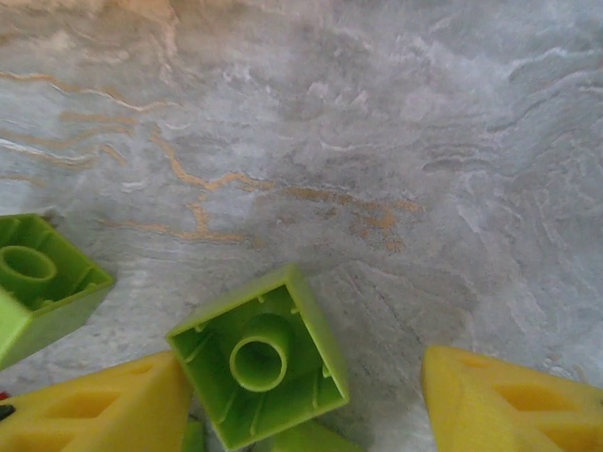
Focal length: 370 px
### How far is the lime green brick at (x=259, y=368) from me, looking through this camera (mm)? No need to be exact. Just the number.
94

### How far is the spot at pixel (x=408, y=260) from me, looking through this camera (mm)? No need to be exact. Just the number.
101

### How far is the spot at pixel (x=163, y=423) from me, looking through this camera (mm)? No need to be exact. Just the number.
77

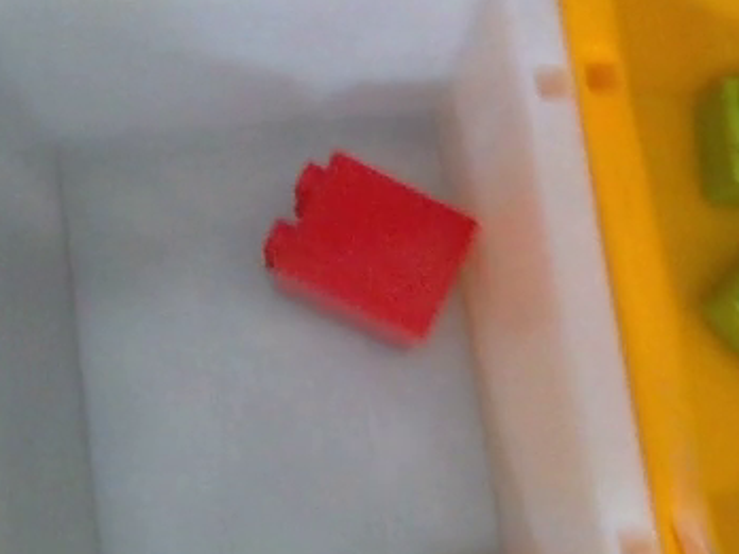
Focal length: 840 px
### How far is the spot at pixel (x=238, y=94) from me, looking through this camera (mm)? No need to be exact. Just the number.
208

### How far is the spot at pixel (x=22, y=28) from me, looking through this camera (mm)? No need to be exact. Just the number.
166

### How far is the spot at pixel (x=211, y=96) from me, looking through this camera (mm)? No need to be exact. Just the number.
207

